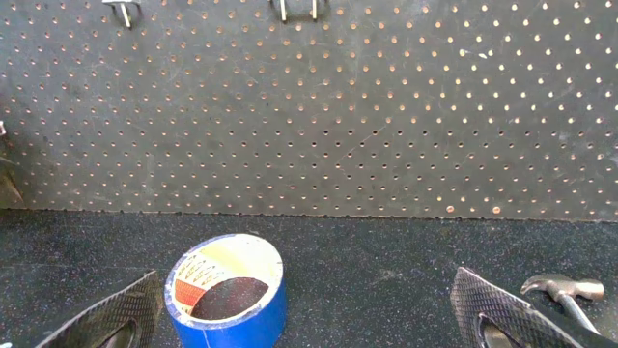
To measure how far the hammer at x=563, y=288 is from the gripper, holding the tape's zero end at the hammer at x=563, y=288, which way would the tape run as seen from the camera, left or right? left
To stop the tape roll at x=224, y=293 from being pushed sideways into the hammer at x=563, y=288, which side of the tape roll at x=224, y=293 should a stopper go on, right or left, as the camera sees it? right
